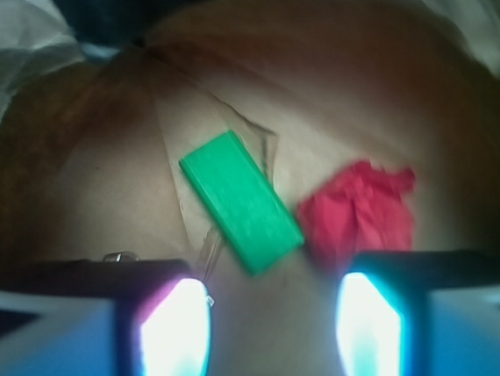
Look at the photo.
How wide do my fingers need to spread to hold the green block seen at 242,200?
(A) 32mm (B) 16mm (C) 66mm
(A)
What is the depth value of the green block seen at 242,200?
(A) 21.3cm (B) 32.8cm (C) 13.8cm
(C)
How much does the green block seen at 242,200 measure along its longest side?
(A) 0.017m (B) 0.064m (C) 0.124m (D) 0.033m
(B)
